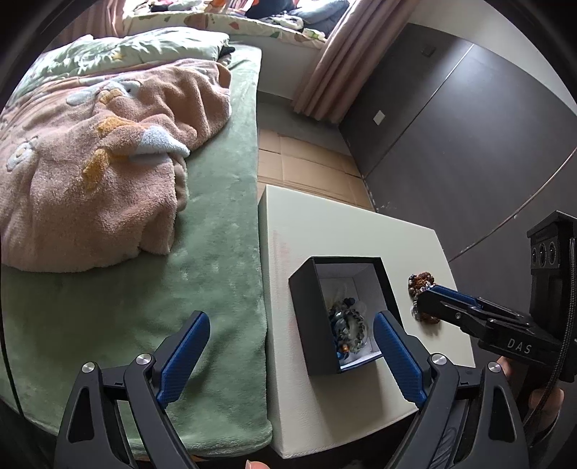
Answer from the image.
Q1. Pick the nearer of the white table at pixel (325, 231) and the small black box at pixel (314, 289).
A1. The small black box is closer to the camera.

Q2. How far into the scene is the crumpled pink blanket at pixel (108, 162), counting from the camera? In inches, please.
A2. Its depth is about 5.8in.

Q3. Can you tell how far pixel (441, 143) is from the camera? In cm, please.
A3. Approximately 77.2cm.

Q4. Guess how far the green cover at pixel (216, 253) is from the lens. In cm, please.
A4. About 24.5cm.

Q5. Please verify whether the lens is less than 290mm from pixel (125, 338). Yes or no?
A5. yes

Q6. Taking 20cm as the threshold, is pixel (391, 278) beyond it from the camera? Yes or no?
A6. yes

